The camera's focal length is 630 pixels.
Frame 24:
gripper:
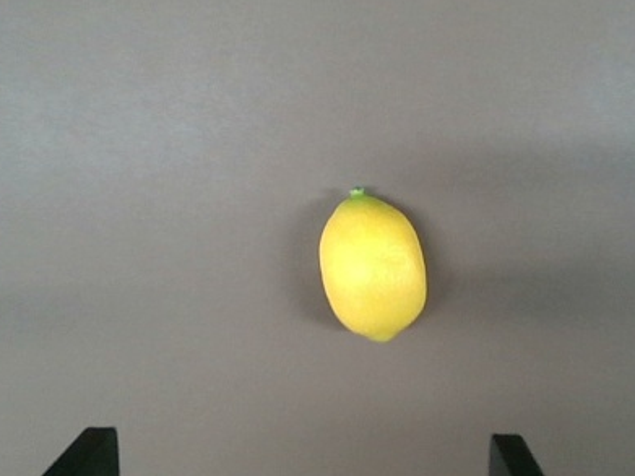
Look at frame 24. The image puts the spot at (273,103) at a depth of 40.2 centimeters.
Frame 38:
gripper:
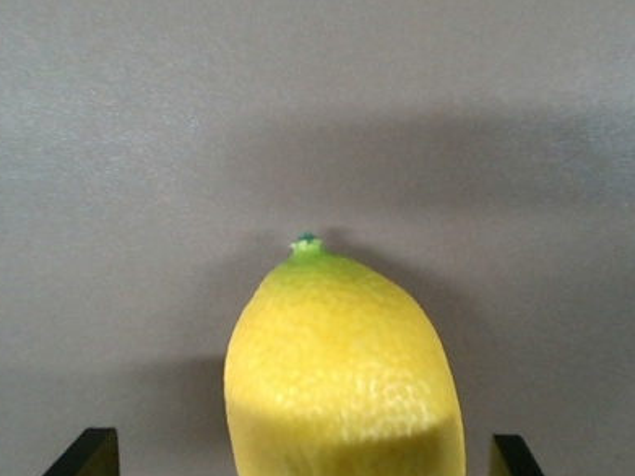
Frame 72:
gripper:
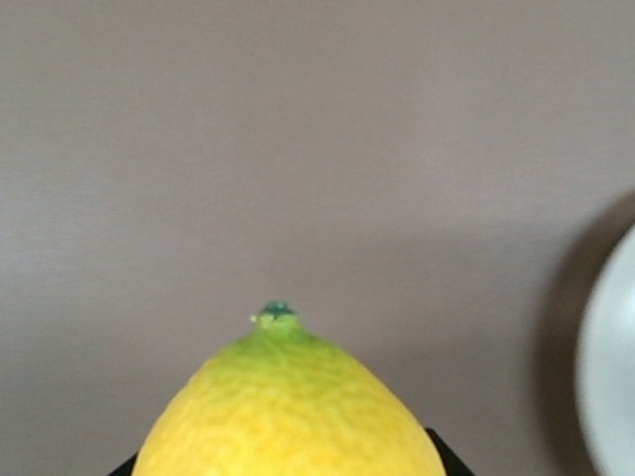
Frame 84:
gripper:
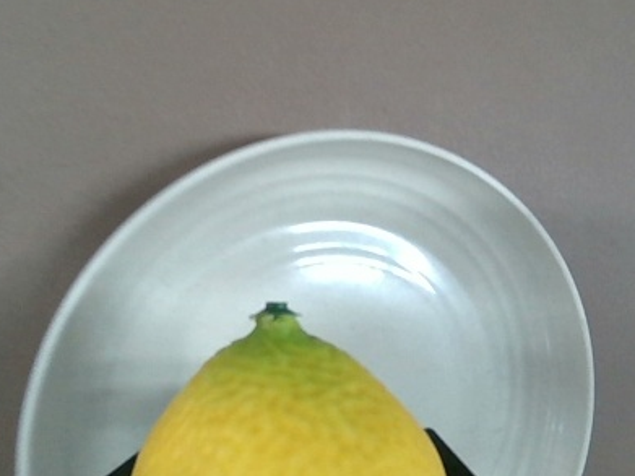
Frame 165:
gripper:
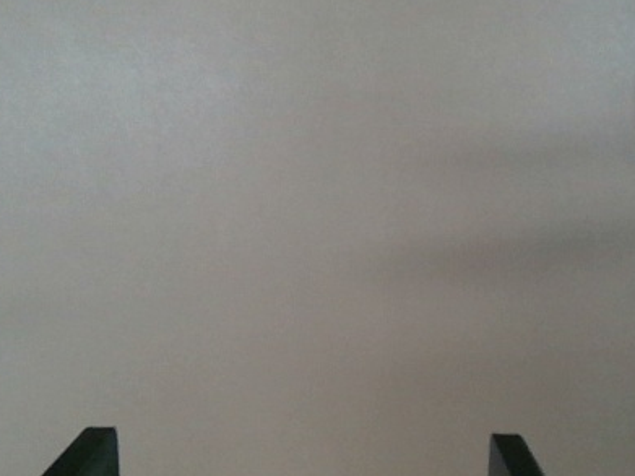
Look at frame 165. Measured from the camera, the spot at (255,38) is 54.3 centimeters away.
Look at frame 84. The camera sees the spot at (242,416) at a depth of 11.1 centimeters.
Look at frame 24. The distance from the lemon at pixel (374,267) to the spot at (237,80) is 14.9 centimeters.
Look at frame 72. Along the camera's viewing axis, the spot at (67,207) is 28.6 centimeters out.
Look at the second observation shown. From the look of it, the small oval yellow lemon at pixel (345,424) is 14.6 centimeters from the camera.
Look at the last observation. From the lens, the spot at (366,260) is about 57.8 centimeters away.
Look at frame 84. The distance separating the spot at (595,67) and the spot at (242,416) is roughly 21.7 centimeters.
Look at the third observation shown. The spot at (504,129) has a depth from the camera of 30.3 centimeters.
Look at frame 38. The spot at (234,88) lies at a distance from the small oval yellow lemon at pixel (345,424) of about 10.3 centimeters.
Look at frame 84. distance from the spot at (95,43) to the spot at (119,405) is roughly 11.1 centimeters
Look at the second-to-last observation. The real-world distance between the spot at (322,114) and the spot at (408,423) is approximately 12.6 centimeters.
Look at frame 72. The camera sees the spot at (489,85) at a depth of 30.3 centimeters.
